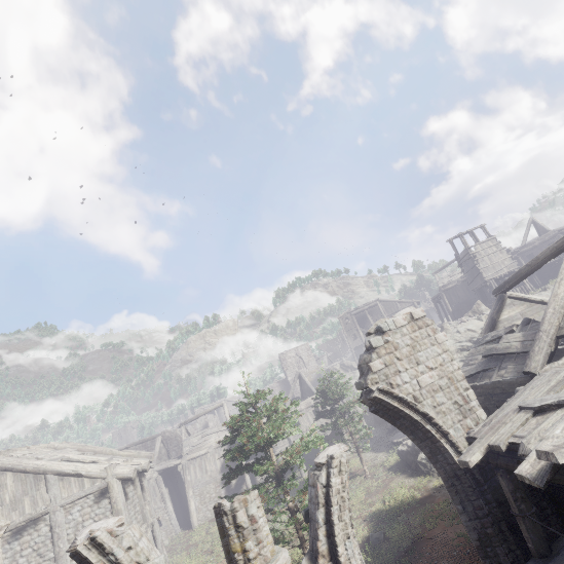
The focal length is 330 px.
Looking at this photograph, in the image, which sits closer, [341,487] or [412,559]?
[341,487]

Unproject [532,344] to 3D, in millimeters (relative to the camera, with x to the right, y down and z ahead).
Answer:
(7139, 1786, 8980)

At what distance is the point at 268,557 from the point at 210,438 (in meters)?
28.9

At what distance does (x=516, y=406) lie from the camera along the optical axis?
7.42 m

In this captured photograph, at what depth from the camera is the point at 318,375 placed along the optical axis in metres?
60.7

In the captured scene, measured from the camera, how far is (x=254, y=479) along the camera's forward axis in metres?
31.4

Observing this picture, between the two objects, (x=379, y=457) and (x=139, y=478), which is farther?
(x=379, y=457)

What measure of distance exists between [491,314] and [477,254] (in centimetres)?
2170

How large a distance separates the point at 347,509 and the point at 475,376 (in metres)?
7.06

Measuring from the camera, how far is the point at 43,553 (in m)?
15.0

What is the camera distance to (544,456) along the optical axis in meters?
4.49

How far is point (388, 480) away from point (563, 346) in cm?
1535

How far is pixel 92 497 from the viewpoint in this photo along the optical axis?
15873mm

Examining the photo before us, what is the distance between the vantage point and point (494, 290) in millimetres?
14746

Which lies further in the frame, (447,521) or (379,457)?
(379,457)

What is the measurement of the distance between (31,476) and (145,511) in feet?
18.5

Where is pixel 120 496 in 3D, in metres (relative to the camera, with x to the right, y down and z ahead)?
(-7.31, 9.82, 15.86)

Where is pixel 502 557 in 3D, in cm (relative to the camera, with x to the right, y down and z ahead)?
(531, 659, 778)

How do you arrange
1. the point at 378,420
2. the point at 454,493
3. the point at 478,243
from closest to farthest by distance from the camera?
the point at 454,493 → the point at 478,243 → the point at 378,420

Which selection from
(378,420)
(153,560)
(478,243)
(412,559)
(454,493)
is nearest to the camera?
(153,560)

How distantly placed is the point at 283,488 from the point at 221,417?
74238mm

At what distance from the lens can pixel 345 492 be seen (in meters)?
7.57

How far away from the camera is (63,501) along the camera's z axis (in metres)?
15.7
